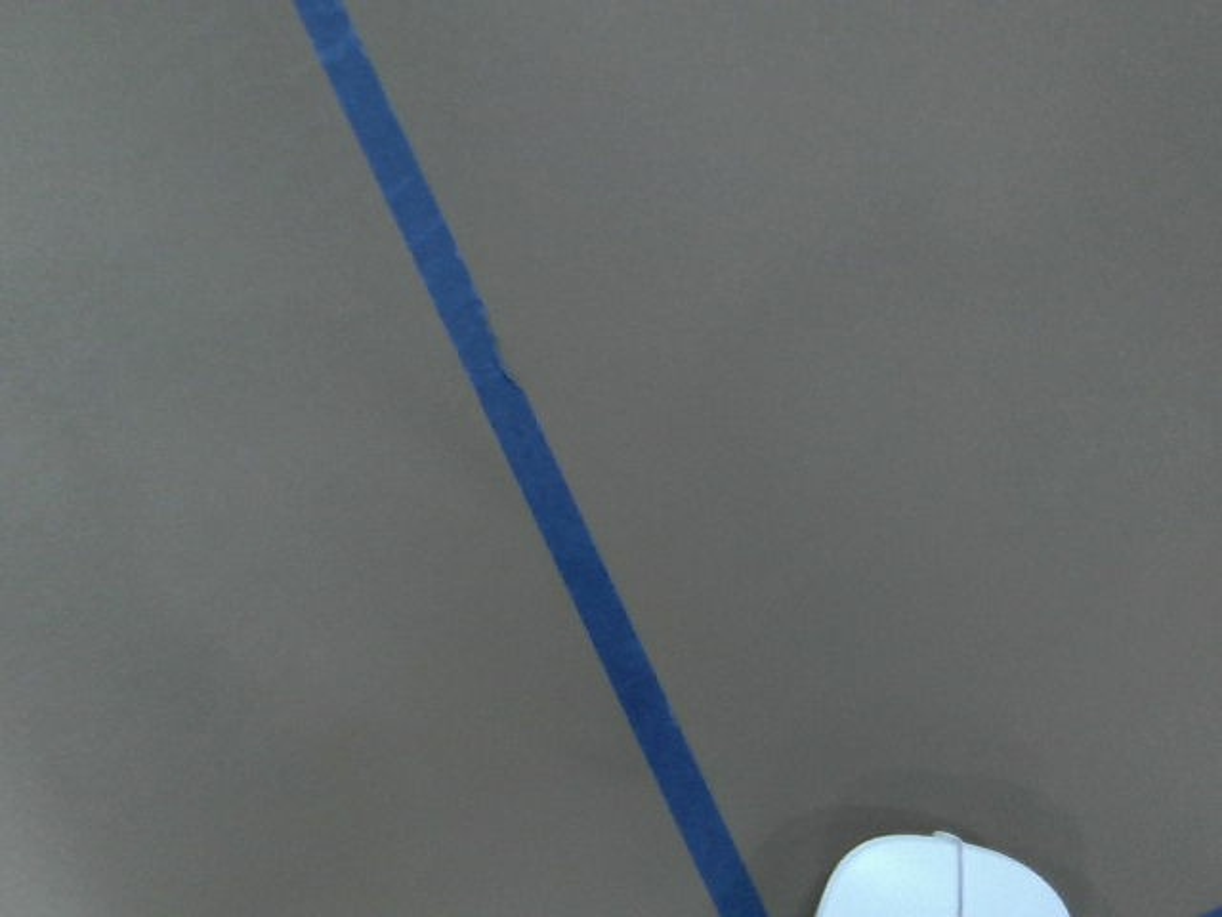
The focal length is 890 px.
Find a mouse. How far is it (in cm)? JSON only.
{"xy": [902, 874], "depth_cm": 18.4}
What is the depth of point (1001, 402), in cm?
19.6
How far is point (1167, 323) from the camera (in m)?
0.194
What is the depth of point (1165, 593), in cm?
19.6
